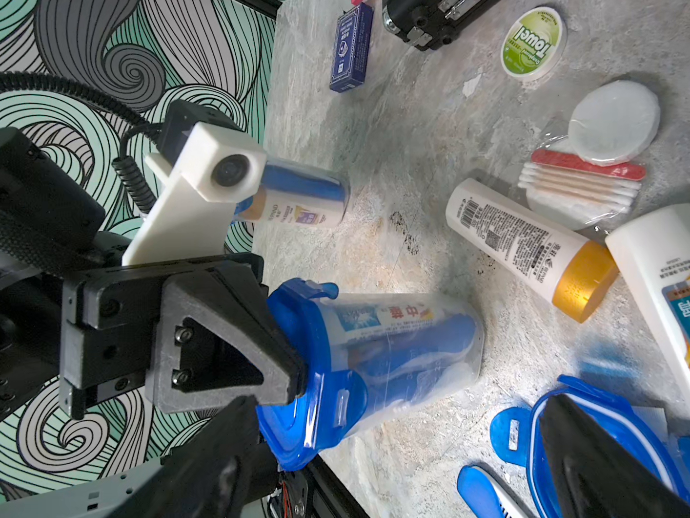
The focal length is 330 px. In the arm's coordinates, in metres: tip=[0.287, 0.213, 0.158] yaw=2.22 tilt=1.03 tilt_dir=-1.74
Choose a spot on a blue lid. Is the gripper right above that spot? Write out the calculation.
Blue lid: pixel (304, 427)
Spot straight below the gripper: (592, 357)
Error right in the picture ≈ -0.077 m
Error up in the picture ≈ -0.025 m
Picture right, in the arm's axes = (cos(yaw), sin(yaw)) = (cos(2.22), sin(2.22)) = (-0.605, 0.797)
Picture up, in the arm's axes = (-sin(yaw), cos(yaw)) = (-0.797, -0.605)
Move = error right · picture right + error up · picture up = -0.077 · (-0.605, 0.797) + (-0.025) · (-0.797, -0.605) = (0.067, -0.046) m
New position = tip + move = (0.287, 0.213) + (0.067, -0.046) = (0.354, 0.167) m
Distance to move = √(0.067² + (-0.046)²) = 0.081 m
Lined up (within 0.02 m)? 0.081 ≥ 0.02, so no
